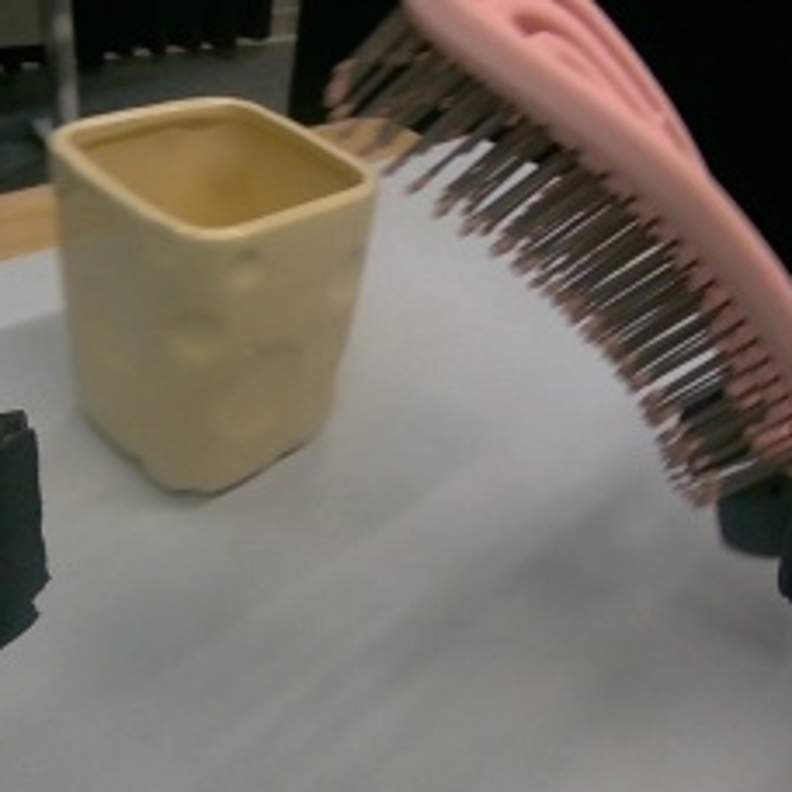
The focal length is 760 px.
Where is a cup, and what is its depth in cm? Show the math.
Position in the image: (213, 199)
Edges: (205, 98), (242, 482)
Apparent size = √((242 − 205)² + (482 − 98)²) = 386 px
True size ≈ 13.7 cm
Distance = focal length × true size / apparent size = 760 × 13.7 / 386 = 27.0 cm
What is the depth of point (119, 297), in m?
0.23
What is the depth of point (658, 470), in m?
0.33
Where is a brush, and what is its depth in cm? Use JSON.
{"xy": [512, 78], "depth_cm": 10.2}
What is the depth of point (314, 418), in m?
0.29
